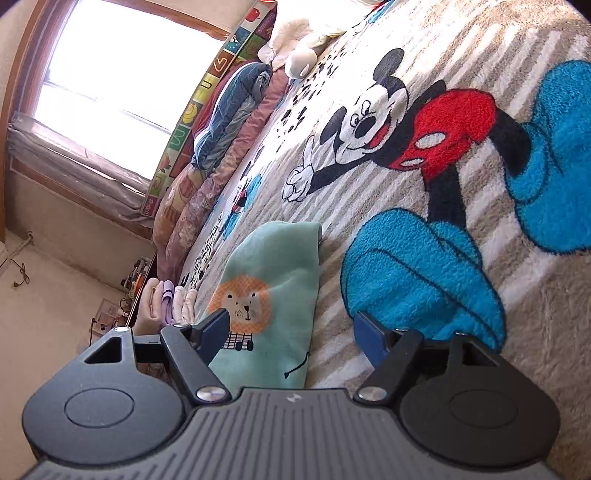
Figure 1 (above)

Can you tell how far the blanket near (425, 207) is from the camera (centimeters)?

14.4 cm

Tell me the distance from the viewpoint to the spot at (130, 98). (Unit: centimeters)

134.5 cm

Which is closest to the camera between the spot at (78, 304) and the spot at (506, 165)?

The spot at (506, 165)

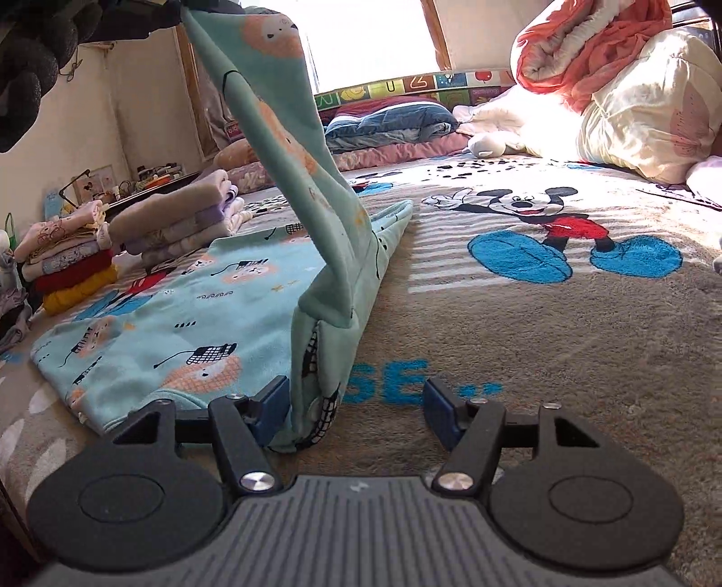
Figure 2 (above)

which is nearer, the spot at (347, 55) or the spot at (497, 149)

The spot at (497, 149)

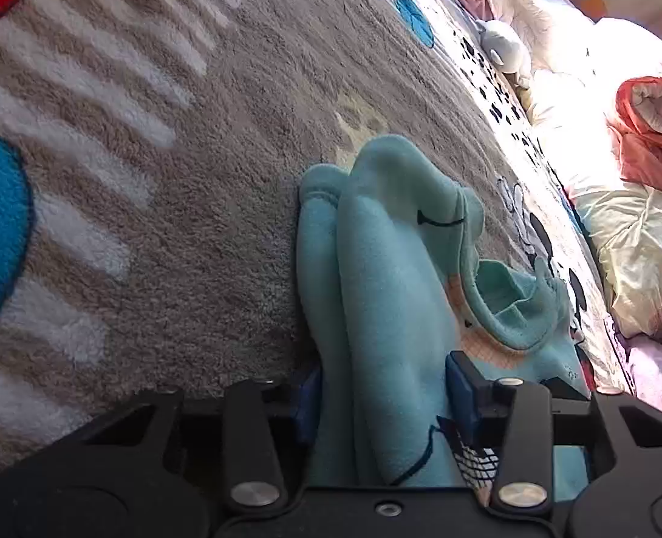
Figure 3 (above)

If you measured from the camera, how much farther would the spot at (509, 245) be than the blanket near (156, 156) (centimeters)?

26.0 cm

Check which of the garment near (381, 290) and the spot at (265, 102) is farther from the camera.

The spot at (265, 102)

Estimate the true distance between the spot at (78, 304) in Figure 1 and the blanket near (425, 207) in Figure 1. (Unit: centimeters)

259.8 cm

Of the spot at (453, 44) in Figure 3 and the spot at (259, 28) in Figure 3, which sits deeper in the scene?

The spot at (453, 44) in Figure 3

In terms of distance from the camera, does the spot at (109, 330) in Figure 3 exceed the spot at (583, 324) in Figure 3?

Nope

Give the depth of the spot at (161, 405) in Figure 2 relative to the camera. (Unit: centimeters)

8.1 cm

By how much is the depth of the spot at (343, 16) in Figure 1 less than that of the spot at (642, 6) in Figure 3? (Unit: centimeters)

81.8 cm

